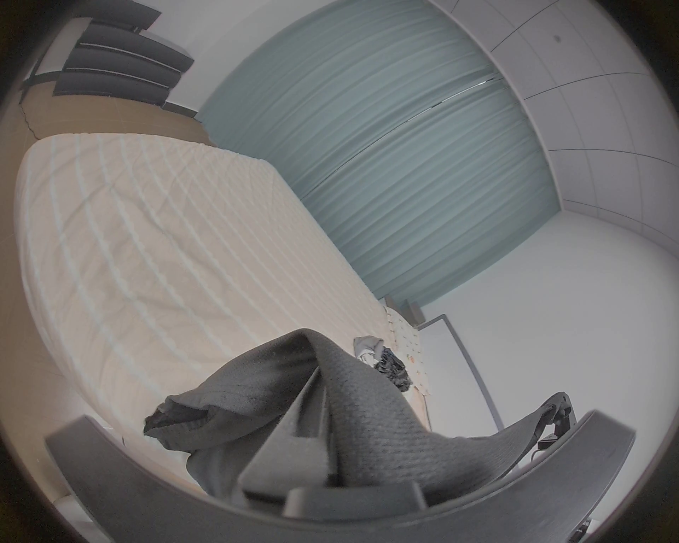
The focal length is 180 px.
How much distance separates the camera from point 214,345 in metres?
0.308

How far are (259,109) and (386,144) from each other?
1.265 metres

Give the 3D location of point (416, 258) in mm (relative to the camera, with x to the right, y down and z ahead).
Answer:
(790, -126, 1767)

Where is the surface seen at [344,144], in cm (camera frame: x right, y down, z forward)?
(5.1, -111.3, 141.3)

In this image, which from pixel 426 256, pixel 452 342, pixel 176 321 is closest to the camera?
pixel 176 321

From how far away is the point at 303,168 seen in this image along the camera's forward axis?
1532 mm

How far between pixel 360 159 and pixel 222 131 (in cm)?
148.6

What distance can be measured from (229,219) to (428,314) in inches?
76.53

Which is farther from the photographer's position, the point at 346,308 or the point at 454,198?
the point at 454,198

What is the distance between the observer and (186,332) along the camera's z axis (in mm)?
273

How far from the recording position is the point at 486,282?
61.58 inches

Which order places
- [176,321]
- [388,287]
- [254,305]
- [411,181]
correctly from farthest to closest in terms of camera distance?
[388,287] → [411,181] → [254,305] → [176,321]

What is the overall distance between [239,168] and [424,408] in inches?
72.81

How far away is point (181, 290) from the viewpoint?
30.6 cm

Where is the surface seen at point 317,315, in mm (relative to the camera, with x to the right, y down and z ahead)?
(-80, 171, 693)

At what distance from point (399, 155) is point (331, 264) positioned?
45.78 inches

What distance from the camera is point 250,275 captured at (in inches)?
20.24

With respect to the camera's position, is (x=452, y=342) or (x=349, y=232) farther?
(x=349, y=232)

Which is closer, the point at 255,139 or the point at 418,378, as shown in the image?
the point at 418,378

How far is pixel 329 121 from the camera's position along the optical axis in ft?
4.397

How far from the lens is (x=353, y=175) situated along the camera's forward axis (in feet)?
4.975

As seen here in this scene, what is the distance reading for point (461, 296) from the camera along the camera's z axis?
168.0 centimetres

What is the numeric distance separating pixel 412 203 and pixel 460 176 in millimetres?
546
